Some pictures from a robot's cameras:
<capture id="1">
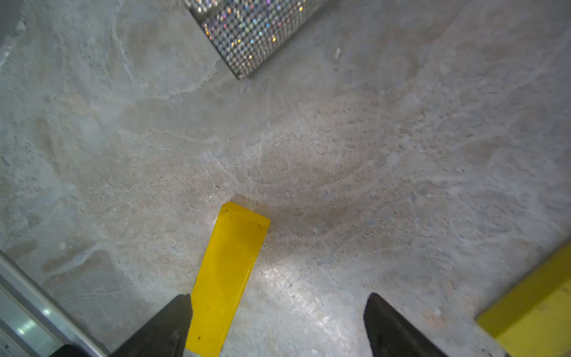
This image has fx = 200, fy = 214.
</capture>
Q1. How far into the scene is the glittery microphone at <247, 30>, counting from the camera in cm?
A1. approx. 8.4cm

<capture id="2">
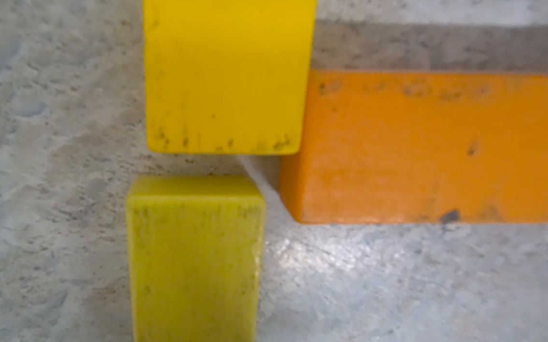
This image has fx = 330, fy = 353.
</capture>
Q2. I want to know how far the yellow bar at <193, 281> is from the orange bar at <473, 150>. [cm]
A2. approx. 6.0cm

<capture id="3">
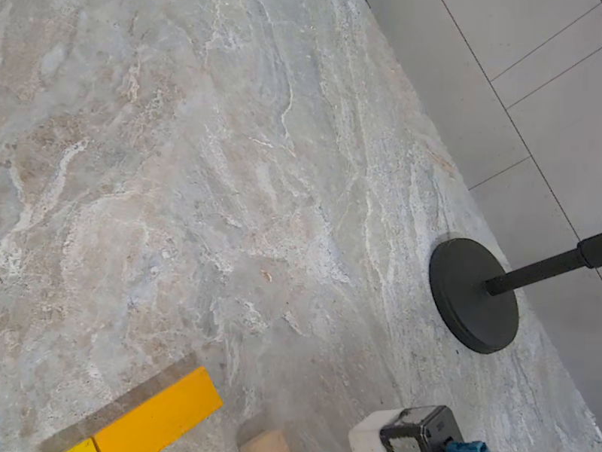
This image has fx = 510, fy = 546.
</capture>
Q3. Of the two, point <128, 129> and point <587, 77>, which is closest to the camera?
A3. point <128, 129>

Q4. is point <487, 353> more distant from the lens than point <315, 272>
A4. yes

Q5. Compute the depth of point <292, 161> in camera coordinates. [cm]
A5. approx. 49.2cm

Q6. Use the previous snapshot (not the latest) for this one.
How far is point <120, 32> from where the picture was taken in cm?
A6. approx. 6.0cm

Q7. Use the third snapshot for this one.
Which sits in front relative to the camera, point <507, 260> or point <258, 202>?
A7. point <258, 202>

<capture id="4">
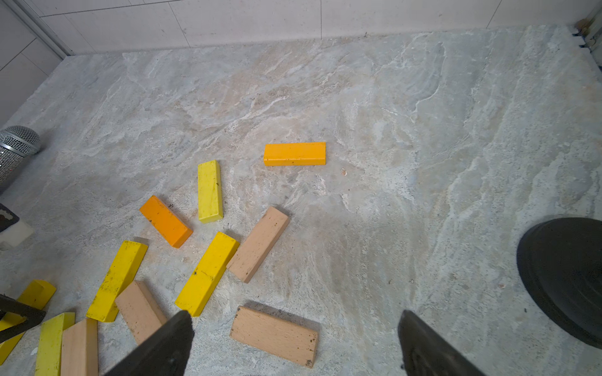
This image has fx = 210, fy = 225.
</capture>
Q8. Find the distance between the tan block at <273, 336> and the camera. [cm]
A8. approx. 21.5cm

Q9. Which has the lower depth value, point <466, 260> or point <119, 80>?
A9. point <466, 260>

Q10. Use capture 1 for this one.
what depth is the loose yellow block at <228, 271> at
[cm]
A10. approx. 11.4cm

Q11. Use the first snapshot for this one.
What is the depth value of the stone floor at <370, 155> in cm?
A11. approx. 11.4cm

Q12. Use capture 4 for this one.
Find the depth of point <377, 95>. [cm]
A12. approx. 35.5cm

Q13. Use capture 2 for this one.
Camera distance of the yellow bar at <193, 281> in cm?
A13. approx. 6.7cm

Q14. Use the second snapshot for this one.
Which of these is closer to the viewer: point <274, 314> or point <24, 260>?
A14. point <24, 260>

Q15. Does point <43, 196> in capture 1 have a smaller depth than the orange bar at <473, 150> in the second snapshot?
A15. no

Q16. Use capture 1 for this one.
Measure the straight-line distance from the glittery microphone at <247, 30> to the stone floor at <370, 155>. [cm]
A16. approx. 8.5cm

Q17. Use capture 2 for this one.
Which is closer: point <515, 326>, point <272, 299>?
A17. point <272, 299>

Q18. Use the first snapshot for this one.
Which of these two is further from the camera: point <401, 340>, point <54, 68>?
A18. point <54, 68>

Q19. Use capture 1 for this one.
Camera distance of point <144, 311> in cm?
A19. approx. 13.8cm

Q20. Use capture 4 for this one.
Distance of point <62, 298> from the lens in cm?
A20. approx. 28.5cm

